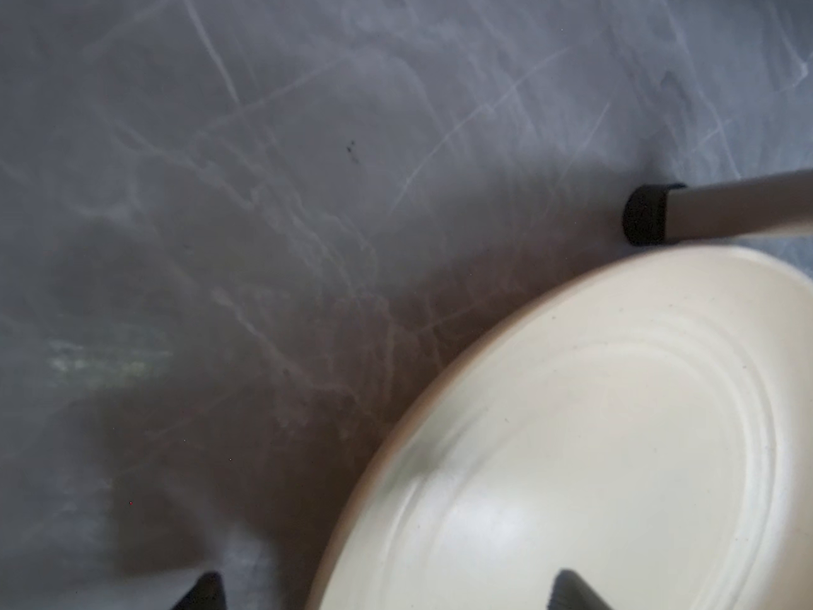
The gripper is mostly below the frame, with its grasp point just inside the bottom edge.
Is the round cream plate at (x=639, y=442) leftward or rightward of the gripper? Right.
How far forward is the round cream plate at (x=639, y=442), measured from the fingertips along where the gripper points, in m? Approximately 0.042 m.
